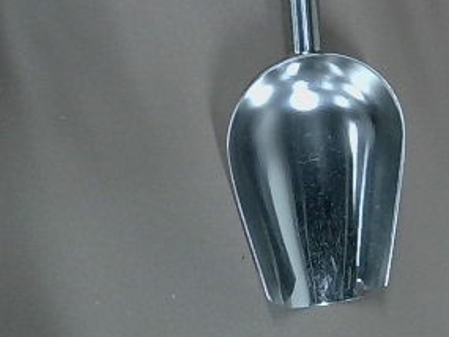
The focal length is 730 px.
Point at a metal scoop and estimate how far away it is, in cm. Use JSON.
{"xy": [314, 145], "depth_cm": 39.6}
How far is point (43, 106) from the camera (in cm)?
40.9
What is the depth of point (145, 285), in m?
0.42
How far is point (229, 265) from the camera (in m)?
0.42
